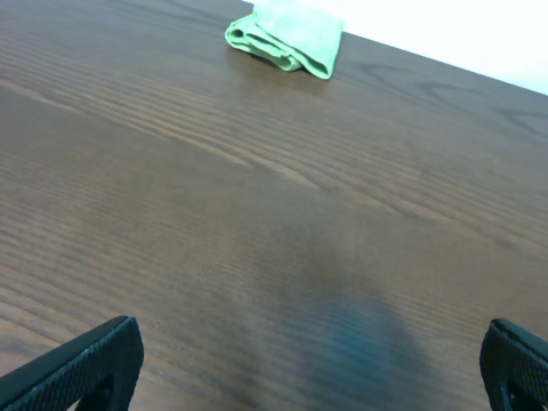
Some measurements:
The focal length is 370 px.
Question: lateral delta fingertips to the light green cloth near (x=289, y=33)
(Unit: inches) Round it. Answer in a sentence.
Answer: The horizontal offset in the image from the tool tip to the light green cloth near (x=289, y=33) is 1 inch to the left.

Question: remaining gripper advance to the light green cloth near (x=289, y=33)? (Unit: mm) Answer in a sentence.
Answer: Only counting the approach direction, the light green cloth near (x=289, y=33) is forward of the fingertip plane by 409 millimeters.

